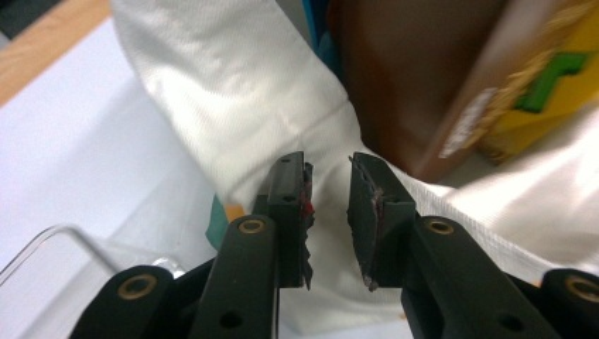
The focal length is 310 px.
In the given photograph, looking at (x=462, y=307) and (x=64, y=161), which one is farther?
(x=64, y=161)

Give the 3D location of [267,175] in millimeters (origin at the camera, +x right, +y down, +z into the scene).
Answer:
(-10, 2, 97)

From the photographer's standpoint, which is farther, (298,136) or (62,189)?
(62,189)

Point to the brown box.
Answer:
(417, 69)

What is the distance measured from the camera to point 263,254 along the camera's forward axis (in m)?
0.06

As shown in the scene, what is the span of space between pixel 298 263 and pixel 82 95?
239 millimetres

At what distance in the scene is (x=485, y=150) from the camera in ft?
0.58

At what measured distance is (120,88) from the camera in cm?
23.1

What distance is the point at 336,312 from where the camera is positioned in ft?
0.46

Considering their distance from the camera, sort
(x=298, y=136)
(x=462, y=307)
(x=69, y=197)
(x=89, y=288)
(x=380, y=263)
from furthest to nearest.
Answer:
(x=69, y=197)
(x=89, y=288)
(x=298, y=136)
(x=380, y=263)
(x=462, y=307)

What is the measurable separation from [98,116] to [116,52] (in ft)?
0.19

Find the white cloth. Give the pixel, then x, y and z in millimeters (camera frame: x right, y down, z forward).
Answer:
(233, 91), at (-20, -24, 93)

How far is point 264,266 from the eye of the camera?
0.192ft

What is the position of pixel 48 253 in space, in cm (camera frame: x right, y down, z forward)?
(-15.5, 5.2, 18.8)

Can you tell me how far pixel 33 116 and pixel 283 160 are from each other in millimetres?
239

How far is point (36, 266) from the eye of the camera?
0.610ft

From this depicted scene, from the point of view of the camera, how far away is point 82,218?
195 mm

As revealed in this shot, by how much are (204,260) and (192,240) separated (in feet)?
0.05

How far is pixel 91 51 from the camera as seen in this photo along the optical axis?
248 mm
